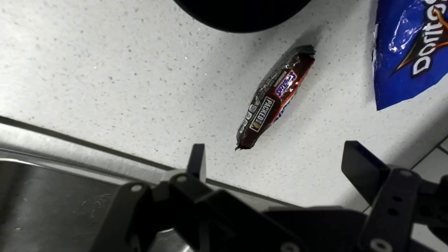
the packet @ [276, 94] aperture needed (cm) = 3.2
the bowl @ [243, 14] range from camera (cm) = 16.6
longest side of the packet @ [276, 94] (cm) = 11.6
